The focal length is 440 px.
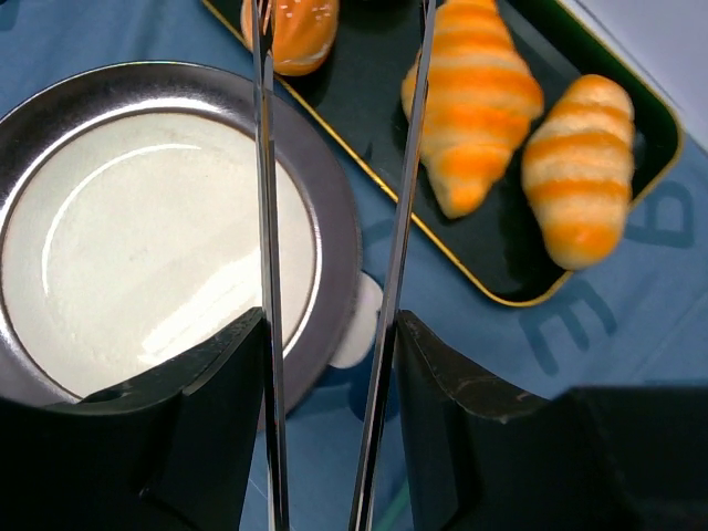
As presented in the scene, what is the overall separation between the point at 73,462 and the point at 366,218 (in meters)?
0.226

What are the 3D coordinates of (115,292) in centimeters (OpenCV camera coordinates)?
(-13.0, 1.3, 24.4)

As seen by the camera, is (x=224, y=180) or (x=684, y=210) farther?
(x=684, y=210)

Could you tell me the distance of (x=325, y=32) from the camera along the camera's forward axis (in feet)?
0.825

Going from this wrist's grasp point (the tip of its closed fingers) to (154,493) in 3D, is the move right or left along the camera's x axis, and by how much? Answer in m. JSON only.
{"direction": "left", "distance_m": 0.024}

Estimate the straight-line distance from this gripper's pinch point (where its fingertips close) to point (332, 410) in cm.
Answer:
11.9

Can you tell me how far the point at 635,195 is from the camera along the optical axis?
10.61 inches

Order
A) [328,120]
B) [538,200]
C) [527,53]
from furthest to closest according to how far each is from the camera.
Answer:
[527,53], [328,120], [538,200]

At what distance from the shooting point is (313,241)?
251 mm

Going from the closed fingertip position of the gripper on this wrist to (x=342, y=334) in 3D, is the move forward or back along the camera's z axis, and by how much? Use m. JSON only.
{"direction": "forward", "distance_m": 0.086}

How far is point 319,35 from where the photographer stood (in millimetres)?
248

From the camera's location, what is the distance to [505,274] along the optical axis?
269 millimetres

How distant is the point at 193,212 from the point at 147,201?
0.027 m

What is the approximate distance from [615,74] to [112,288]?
1.143 feet

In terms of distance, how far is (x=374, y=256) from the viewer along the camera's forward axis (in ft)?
0.862

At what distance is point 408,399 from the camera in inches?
4.35

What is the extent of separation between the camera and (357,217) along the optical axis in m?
0.265

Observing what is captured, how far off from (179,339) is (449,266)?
0.537ft

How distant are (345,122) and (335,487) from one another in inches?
8.67

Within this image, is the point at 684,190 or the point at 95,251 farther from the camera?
the point at 684,190

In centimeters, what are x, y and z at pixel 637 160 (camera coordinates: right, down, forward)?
(19.7, -7.3, 29.0)

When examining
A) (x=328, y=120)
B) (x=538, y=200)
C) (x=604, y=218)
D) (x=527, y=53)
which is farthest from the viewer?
(x=527, y=53)

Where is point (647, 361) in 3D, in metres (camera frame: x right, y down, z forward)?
(0.190, 0.058, 0.270)

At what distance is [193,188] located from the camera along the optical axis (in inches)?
10.13

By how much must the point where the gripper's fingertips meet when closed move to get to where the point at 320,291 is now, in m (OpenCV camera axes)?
(-0.009, -0.005, 0.094)

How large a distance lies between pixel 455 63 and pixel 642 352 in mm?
212

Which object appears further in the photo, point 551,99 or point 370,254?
point 551,99
